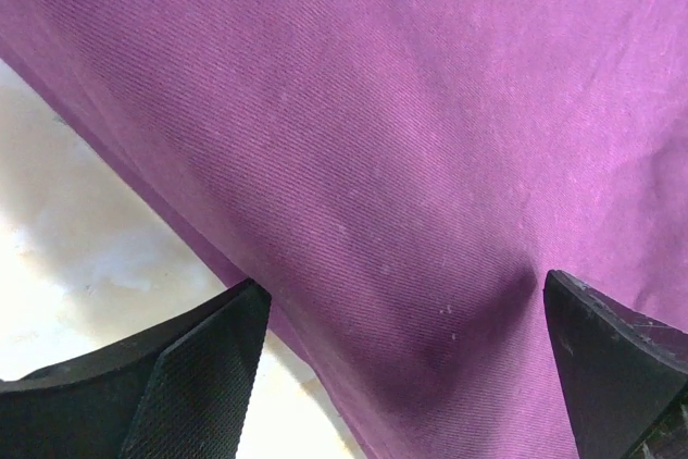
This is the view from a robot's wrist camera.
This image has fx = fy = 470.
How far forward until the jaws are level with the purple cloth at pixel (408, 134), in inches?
0.6

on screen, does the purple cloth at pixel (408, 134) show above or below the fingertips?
above

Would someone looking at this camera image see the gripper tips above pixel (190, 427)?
yes

